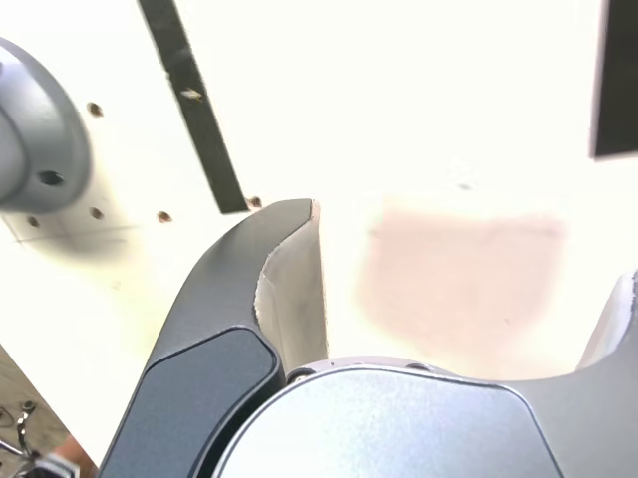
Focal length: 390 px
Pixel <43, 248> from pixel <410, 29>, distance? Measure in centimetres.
Roughly 28.6cm
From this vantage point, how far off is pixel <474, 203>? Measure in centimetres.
Roughly 19.3cm
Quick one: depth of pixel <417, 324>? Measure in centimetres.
Roughly 23.8cm
